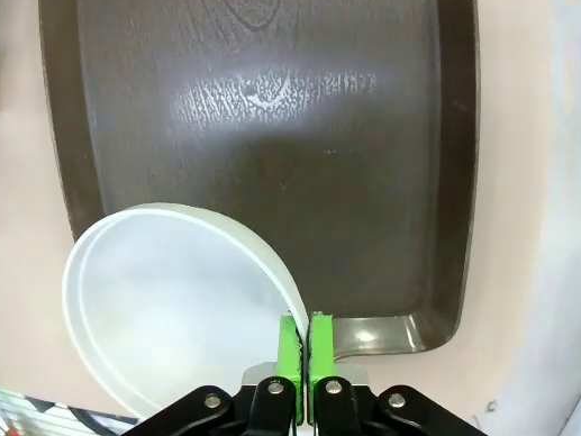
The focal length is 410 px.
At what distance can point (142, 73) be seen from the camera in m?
0.258

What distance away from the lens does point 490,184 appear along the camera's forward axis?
26.7cm

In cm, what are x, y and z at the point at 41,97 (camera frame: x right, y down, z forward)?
(-19.8, -9.7, 27.3)

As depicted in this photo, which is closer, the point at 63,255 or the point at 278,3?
the point at 278,3

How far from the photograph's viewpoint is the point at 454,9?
0.216m

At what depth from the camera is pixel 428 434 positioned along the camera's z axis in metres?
0.083

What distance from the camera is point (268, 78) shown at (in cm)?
25.3

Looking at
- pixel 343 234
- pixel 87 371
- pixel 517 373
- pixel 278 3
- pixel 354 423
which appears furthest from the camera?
pixel 517 373

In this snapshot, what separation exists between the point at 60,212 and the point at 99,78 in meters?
0.120

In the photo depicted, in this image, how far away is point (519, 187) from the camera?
26.5 cm

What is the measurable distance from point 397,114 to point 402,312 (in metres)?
0.154

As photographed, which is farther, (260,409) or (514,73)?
(514,73)

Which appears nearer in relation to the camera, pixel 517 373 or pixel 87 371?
pixel 87 371

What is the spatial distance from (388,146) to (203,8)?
6.02 inches

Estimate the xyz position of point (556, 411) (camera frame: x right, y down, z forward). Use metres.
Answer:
(1.231, 0.892, 1.453)

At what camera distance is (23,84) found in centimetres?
26.9

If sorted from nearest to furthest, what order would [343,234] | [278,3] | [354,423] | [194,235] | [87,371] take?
1. [354,423]
2. [194,235]
3. [278,3]
4. [343,234]
5. [87,371]

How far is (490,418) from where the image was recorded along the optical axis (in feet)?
4.869

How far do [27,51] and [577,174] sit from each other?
139.5 centimetres

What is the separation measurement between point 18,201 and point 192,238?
248 mm

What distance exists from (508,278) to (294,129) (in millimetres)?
203

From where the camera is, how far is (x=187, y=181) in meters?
0.283

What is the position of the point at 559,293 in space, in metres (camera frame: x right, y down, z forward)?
(0.970, 0.269, 1.235)
